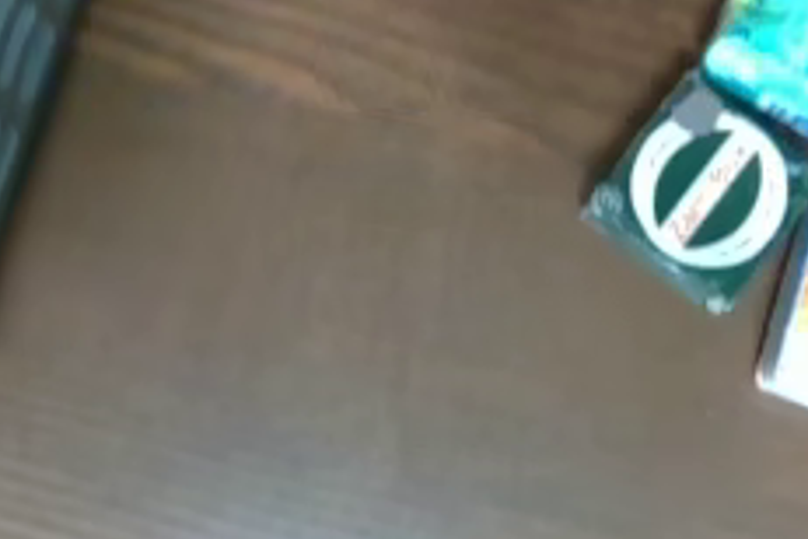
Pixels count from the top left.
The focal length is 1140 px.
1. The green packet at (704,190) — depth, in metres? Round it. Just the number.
0.40
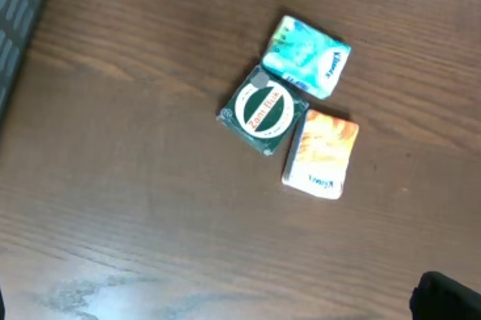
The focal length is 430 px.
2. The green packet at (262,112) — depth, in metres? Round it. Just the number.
0.40
